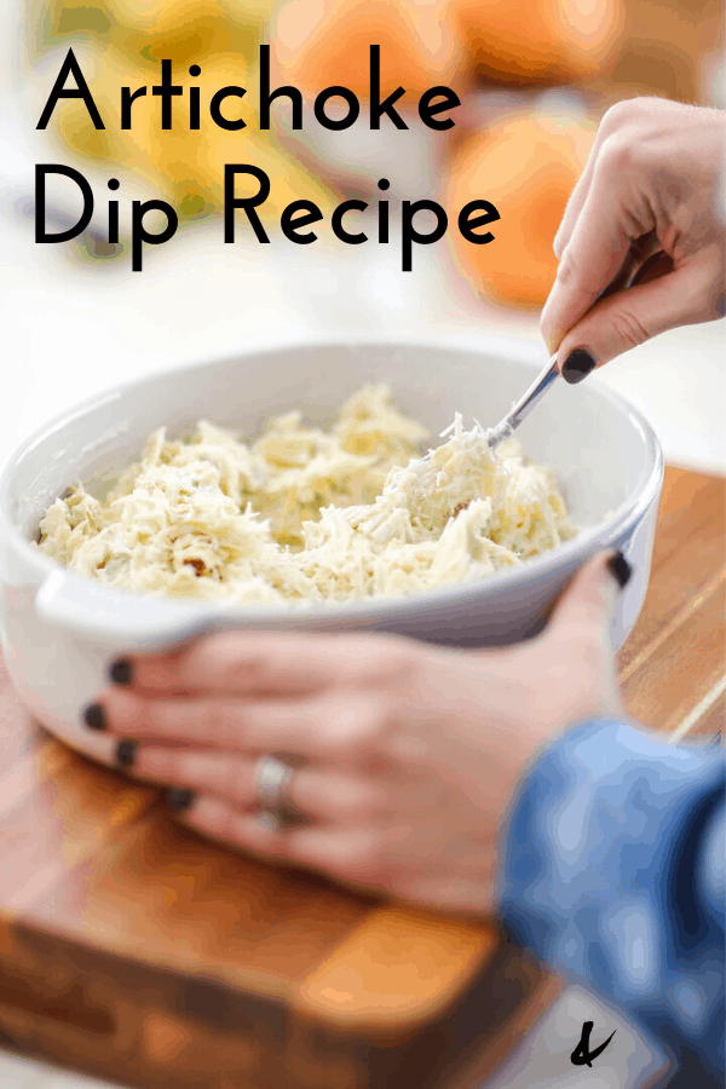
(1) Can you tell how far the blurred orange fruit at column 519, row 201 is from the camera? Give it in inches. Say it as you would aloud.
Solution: thirty-three inches
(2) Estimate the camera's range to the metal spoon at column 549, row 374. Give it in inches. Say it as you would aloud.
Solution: twenty-two inches
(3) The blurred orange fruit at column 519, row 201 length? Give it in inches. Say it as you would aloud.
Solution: four inches
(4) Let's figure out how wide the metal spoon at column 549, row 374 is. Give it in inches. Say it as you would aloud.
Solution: one inch
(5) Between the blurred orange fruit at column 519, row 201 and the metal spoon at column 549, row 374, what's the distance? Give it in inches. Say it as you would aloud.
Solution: thirteen inches
